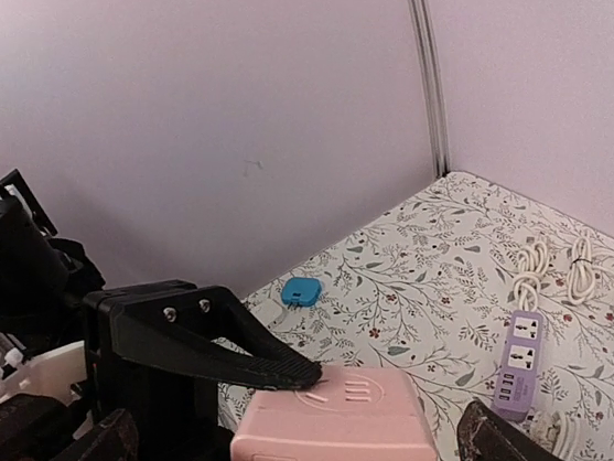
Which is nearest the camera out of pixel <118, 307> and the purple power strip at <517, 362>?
pixel <118, 307>

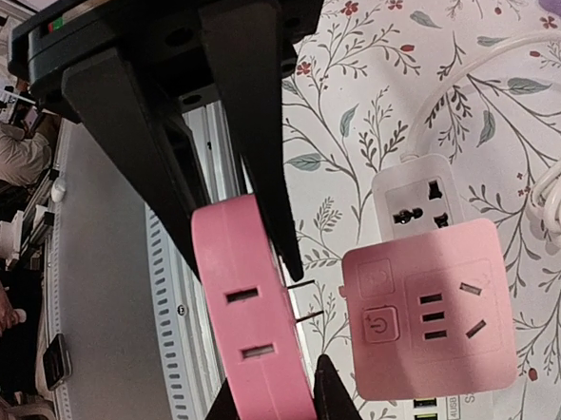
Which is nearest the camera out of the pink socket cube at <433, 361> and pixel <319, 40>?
the pink socket cube at <433, 361>

